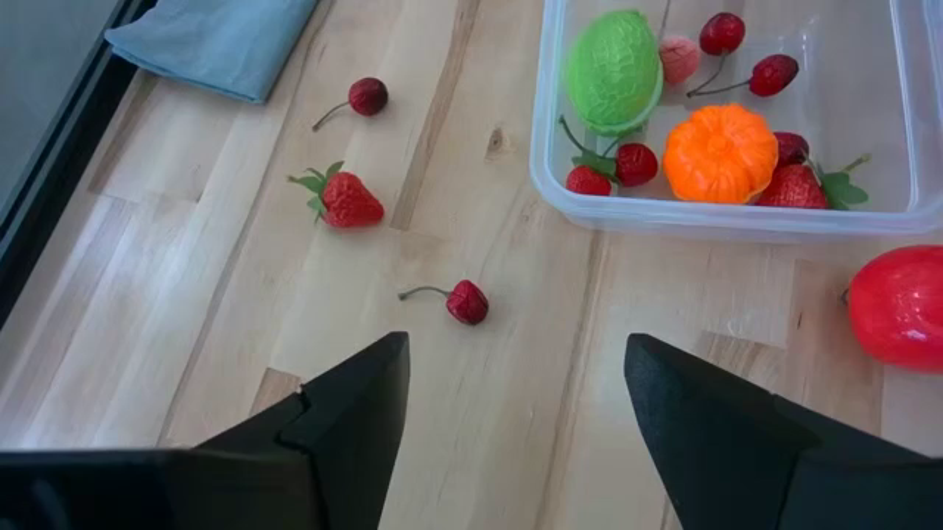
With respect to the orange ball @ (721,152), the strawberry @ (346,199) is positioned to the left in the frame.
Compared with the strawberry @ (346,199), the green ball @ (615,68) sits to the right in the photo.
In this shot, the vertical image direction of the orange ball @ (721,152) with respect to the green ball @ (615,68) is down.
